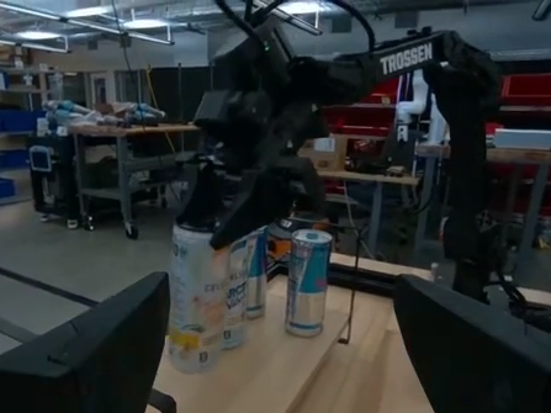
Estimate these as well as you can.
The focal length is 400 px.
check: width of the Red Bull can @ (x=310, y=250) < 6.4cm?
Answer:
yes
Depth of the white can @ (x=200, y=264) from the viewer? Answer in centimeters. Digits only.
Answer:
38.1
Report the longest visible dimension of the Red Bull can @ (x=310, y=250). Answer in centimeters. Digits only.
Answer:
14.3
